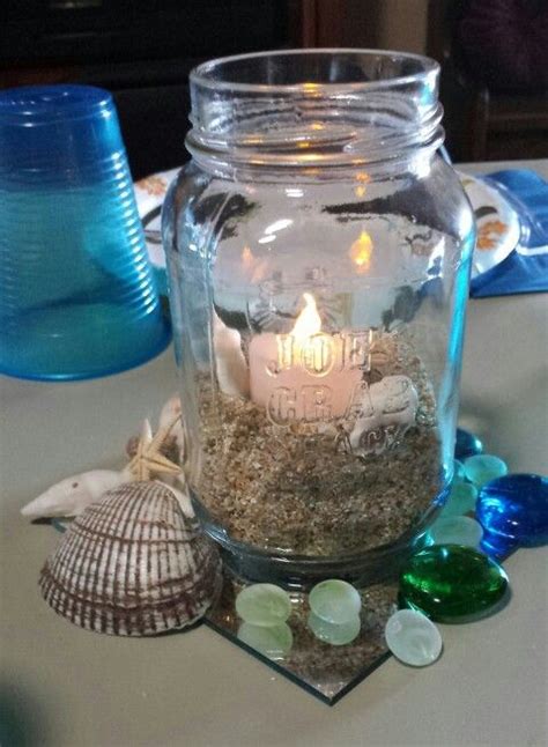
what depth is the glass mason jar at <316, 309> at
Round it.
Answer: about 44 centimetres
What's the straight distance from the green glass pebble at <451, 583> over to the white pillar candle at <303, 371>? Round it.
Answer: about 8 centimetres
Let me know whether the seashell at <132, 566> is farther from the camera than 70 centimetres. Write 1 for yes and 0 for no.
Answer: 0
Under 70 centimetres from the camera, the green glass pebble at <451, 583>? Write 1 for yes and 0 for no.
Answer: 1
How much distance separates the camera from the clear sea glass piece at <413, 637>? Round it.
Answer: about 39 centimetres
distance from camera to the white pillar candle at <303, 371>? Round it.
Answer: about 41 centimetres
